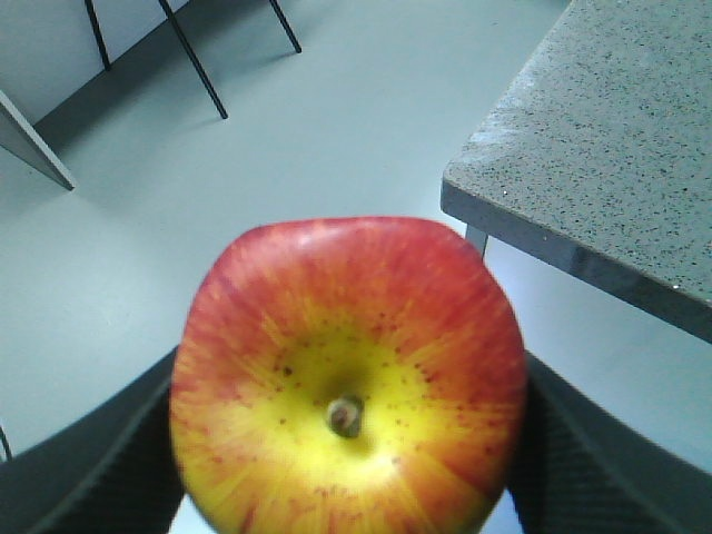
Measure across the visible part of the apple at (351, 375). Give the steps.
Physical span: about 6.0 cm
Endpoints: (172, 375), (524, 375)
Span in pixels = 524 - 172 = 352 px
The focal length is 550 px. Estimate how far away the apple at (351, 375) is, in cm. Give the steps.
Depth = focal length * physical span / span in pixels = 550 * 6.0 / 352 = 9.4 cm
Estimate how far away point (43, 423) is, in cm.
122.4
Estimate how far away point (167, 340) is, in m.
1.285
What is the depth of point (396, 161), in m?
1.493
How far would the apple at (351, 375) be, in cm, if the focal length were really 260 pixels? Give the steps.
Depth = focal length * physical span / span in pixels = 260 * 6.0 / 352 = 4.4 cm
